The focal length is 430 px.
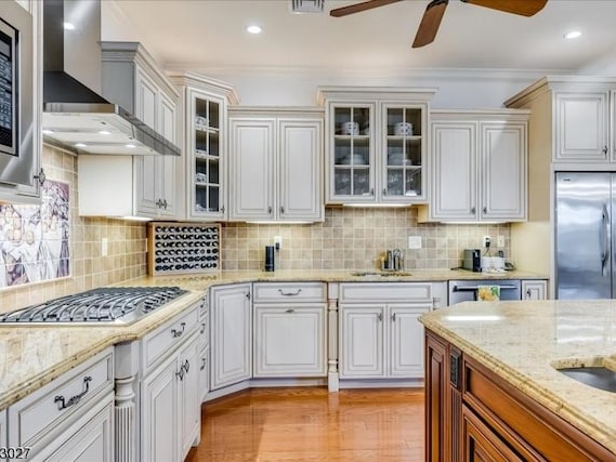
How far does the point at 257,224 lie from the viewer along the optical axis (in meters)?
3.93

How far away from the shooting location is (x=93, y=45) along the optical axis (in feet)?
7.72

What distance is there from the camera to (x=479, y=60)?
12.4 feet

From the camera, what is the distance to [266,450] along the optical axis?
8.23 ft

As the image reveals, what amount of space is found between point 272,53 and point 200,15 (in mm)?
767

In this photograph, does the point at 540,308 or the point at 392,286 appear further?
the point at 392,286

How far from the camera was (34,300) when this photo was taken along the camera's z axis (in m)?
2.06

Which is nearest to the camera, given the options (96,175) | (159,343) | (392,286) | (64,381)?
(64,381)

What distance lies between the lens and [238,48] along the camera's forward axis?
3.56 metres

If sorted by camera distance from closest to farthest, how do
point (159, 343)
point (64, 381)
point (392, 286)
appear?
1. point (64, 381)
2. point (159, 343)
3. point (392, 286)

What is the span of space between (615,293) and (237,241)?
125 inches

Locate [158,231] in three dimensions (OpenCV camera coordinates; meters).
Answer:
(-1.19, 0.00, 3.45)

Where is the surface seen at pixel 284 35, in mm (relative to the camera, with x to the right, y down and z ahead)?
(-183, -1514, 3305)

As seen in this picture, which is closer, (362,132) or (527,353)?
(527,353)

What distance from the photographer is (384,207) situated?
3947 millimetres

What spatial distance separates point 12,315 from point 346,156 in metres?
2.64

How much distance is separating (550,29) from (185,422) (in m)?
3.67

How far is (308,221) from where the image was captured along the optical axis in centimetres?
366

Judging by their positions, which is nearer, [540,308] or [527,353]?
[527,353]

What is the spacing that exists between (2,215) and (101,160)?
0.74 m

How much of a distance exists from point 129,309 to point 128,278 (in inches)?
55.0

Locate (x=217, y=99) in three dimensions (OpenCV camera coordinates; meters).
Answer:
(-0.73, -1.07, 3.47)

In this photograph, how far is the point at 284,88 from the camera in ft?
13.1
